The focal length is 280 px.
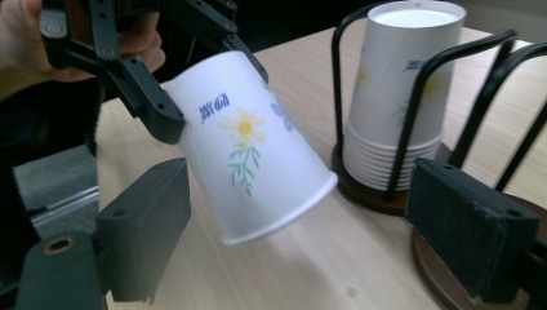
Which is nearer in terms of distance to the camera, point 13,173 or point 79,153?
point 13,173

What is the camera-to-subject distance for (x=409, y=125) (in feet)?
0.552

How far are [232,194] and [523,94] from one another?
0.365 meters

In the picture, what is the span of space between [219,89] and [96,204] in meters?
1.318

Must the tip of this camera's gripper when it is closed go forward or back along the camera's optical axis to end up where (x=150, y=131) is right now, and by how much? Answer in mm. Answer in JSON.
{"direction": "forward", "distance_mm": 22}

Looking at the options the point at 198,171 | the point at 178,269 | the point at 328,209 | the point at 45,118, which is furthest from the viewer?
the point at 45,118

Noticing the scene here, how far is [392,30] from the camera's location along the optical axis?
0.511 ft

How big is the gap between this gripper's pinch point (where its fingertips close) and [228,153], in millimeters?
32

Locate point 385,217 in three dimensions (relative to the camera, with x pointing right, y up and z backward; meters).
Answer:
(0.088, -0.049, -0.219)

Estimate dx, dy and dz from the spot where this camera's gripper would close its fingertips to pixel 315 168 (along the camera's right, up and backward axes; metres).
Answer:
(0.011, 0.000, -0.021)

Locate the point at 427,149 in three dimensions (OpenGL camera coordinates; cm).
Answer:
(10.9, 0.4, -19.6)

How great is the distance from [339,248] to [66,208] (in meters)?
1.375

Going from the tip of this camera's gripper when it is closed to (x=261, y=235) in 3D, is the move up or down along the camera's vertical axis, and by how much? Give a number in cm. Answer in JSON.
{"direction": "down", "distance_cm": 2.9}

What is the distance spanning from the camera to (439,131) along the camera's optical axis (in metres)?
0.195

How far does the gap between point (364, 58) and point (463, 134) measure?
79mm

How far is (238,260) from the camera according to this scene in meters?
0.208

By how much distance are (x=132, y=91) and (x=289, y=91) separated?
0.272 m

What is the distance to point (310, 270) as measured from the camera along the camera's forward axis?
7.67 inches

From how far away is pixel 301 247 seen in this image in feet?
0.686

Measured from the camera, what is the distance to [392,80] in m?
0.170

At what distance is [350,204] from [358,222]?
0.018m

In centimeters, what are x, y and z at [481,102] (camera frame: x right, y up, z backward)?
(9.5, 2.3, -12.6)

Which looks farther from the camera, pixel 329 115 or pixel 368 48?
pixel 329 115

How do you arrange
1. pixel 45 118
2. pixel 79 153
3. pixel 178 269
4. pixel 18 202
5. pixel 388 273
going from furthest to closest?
pixel 79 153, pixel 18 202, pixel 45 118, pixel 178 269, pixel 388 273

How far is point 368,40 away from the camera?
17.6cm

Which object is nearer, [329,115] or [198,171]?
[198,171]

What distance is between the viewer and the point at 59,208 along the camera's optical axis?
120.0cm
